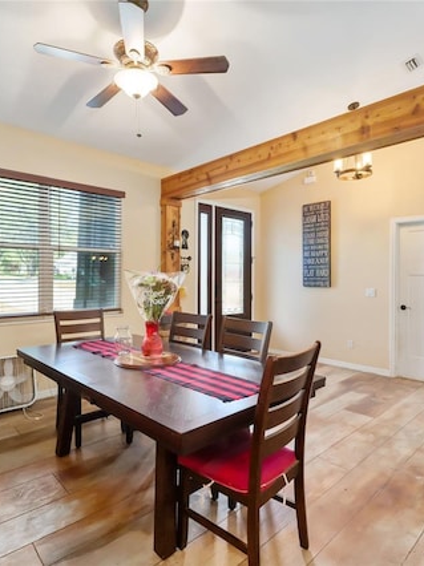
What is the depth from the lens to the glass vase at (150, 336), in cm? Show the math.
Edge pixels: (152, 321), (152, 356)
Actual span across the line of sight ≈ 22.0 cm
Apparent span = 356 − 321 = 35 px
Focal length ≈ 360 px
Distance from the camera = focal length × actual span ÷ apparent span = 360 × 22.0 ÷ 35 = 226.3 cm
